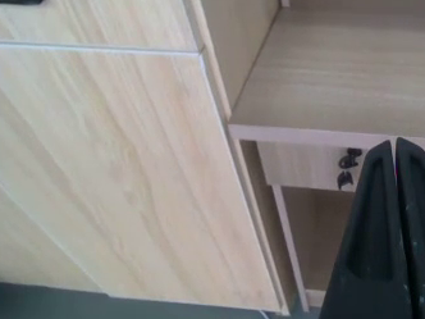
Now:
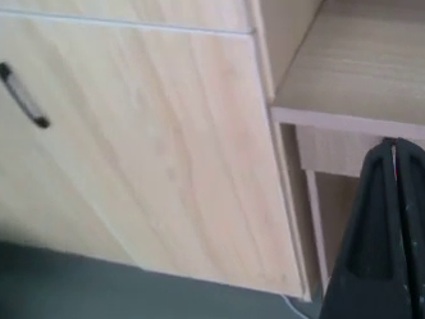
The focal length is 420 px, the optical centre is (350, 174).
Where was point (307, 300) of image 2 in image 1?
[286, 314]
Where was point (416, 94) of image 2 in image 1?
[378, 102]
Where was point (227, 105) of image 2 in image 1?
[181, 126]
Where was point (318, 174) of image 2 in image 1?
[285, 189]
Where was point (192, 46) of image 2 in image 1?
[138, 67]
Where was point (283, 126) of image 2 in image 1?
[243, 143]
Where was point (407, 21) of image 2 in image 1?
[365, 26]
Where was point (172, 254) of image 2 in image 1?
[140, 279]
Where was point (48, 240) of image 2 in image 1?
[4, 274]
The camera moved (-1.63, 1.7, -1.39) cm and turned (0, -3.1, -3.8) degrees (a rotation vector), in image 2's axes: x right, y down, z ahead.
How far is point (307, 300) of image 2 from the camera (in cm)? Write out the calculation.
In image 1: (286, 314)
Lens distortion: small
Without the rotation = (286, 314) rotated by (0, 3.1, 3.8) degrees = (300, 309)
Parallax in y = 309 − 300 = 9 px, too small to triangulate
Estimated depth ≈ 98.8 cm
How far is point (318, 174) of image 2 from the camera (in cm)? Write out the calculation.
In image 1: (285, 189)
Lens distortion: small
Without the rotation = (285, 189) rotated by (0, 3.1, 3.8) degrees = (307, 185)
Parallax in x = 307 − 318 = -11 px
Pixels from centre = 307 − 350 = -43 px
Depth = (focal length × move right − pixels from centre × move ahead) / parallax = (420 × (-1.63) − (-43) × (-1.39)) / (-11) = (-684.6 − 59.77) / (-11) = -744.37 / (-11) = 67.7 cm
